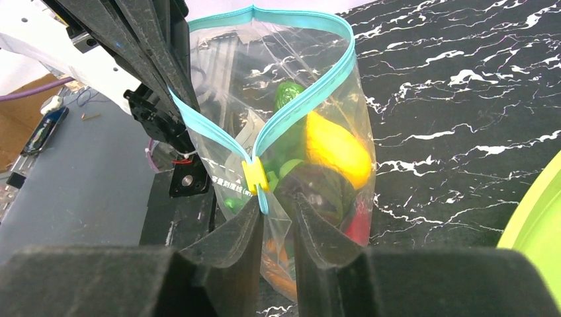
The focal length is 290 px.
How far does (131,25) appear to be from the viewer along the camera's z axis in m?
0.145

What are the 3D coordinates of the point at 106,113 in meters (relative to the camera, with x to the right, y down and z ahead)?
(-0.419, -0.114, 0.682)

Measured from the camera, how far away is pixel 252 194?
14.2 centimetres

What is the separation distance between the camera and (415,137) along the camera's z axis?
1.245 ft

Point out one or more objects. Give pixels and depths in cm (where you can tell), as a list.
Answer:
- yellow slider [254,177]: 12.9 cm
- zipper [301,16]

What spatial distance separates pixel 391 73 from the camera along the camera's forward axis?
45.2 centimetres

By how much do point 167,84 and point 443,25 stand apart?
1.612ft

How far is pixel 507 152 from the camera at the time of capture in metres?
0.330

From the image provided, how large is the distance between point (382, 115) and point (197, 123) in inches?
13.15

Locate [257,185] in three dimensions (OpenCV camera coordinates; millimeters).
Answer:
(-10, 11, 129)

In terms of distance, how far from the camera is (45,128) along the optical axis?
2.387 feet

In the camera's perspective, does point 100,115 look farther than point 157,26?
Yes

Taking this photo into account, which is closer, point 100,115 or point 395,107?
point 395,107

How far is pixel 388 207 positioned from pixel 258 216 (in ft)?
0.886

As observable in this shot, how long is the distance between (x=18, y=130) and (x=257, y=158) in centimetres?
143.6

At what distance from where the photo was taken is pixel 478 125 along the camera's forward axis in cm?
35.9

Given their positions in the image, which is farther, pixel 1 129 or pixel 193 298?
pixel 1 129

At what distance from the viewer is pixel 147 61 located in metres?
0.151
